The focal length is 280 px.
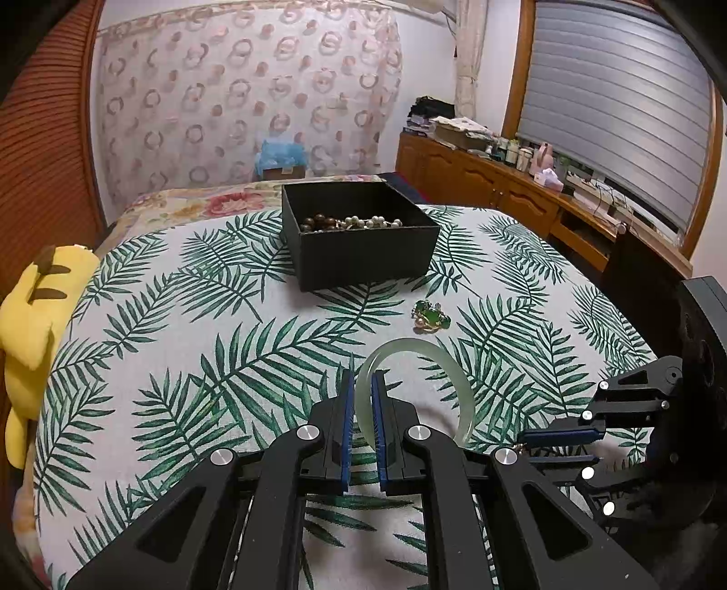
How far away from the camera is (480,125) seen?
5.060ft

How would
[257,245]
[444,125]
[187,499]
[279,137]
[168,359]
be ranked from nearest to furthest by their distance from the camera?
[187,499] < [168,359] < [257,245] < [444,125] < [279,137]

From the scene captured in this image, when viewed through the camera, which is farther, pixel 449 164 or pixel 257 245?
pixel 449 164

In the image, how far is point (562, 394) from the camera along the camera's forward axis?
0.182 meters

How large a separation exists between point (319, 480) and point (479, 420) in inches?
5.36

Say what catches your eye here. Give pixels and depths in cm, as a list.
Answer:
- bed (182,326): 19.0 cm
- patterned curtain (245,90): 136.1 cm

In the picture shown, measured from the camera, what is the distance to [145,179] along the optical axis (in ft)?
4.617

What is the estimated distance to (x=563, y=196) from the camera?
3.588ft

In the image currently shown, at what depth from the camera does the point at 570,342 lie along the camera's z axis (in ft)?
0.754

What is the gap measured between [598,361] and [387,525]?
10.38 inches

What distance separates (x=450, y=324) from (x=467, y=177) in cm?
166.1

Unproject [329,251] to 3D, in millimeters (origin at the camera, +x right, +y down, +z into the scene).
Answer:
(-26, -46, 216)

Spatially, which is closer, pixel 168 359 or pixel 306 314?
pixel 168 359

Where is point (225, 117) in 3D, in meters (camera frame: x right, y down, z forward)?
(-0.958, -1.337, 1.430)

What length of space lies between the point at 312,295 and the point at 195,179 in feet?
6.727

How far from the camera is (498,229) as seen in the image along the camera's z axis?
1.357 feet

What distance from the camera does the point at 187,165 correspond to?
4.987ft

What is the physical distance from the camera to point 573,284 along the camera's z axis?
0.323 m
